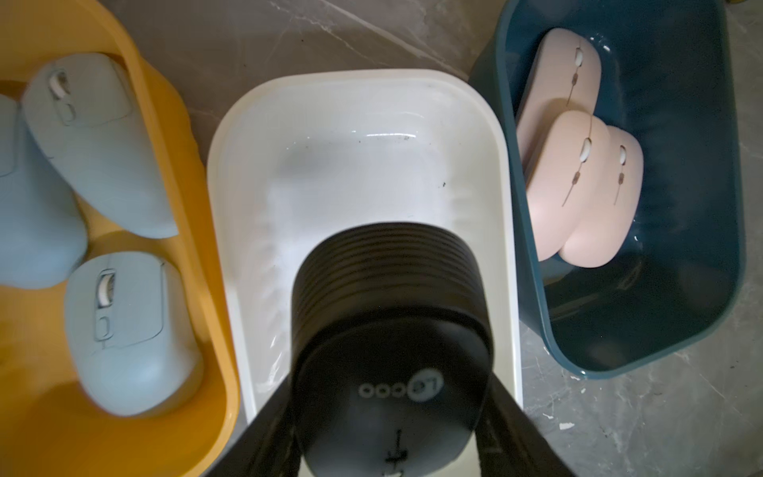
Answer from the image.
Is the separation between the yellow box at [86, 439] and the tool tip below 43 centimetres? yes
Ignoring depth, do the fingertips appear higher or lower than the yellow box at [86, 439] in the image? higher
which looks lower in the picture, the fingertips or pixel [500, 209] the fingertips
